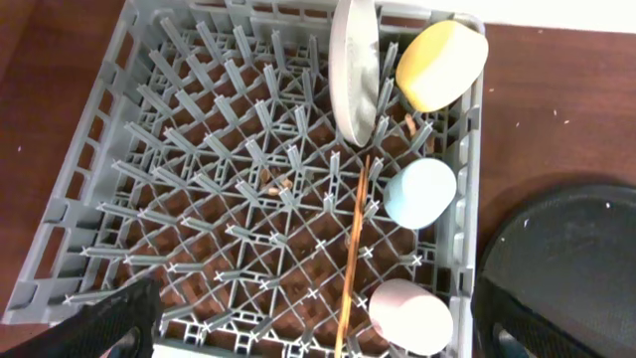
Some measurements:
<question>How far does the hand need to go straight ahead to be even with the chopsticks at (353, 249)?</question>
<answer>10.5 in in the pointing direction.</answer>
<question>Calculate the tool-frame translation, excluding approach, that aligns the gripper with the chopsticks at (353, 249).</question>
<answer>Shift 1.8 in to the right and 7.7 in down.</answer>
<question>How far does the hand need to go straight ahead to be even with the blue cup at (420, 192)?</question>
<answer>9.1 in in the pointing direction.</answer>
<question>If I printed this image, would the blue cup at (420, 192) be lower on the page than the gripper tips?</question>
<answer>Nope.</answer>
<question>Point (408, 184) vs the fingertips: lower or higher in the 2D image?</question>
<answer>Point (408, 184) is higher in the 2D image.</answer>
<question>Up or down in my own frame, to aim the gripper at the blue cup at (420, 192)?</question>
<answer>For pointing at the blue cup at (420, 192), the required vertical shift in the end effector's frame is down.</answer>
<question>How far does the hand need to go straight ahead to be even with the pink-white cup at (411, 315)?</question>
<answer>6.3 in in the pointing direction.</answer>
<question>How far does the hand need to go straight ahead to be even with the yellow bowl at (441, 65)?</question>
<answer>13.1 in in the pointing direction.</answer>
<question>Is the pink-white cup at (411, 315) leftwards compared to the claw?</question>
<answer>nope</answer>
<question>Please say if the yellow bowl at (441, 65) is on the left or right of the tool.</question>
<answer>Confirmed: right.</answer>
